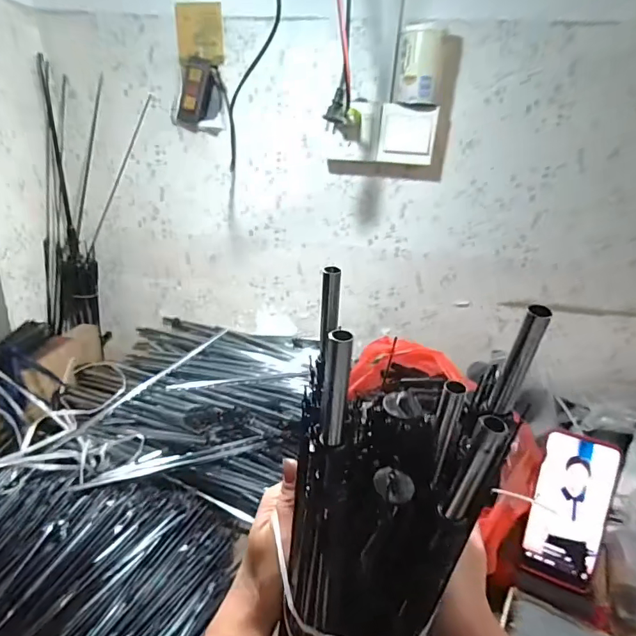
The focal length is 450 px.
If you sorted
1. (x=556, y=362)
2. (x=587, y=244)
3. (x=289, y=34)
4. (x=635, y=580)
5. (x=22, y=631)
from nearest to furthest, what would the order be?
(x=22, y=631) < (x=635, y=580) < (x=289, y=34) < (x=587, y=244) < (x=556, y=362)

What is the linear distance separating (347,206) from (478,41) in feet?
1.030

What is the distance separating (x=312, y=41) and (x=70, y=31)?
1.367ft

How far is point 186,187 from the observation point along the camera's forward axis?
828mm

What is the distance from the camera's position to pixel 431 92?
26.67 inches

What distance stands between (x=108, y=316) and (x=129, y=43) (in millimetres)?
523

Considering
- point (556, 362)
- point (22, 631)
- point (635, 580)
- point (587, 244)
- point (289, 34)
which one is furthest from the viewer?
point (556, 362)

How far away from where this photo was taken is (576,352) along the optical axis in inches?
34.66

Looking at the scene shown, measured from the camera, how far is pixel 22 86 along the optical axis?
0.734m

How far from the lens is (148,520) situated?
0.541 meters

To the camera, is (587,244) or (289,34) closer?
(289,34)

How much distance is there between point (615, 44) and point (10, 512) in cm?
104.4

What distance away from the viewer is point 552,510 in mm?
523

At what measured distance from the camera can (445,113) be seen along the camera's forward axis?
0.742 m

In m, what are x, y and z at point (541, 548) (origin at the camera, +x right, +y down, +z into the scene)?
(0.257, 0.266, 0.518)

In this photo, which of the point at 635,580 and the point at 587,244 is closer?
the point at 635,580

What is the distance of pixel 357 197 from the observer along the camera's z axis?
801 millimetres

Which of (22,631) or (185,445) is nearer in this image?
(22,631)

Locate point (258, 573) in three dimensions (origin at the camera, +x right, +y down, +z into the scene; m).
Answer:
(-0.041, 0.176, 0.306)

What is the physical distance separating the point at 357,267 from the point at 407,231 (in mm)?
110

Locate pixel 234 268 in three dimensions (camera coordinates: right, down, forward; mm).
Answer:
(-166, -98, 886)

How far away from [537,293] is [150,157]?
2.458 feet

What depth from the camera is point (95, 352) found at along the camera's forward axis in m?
0.873
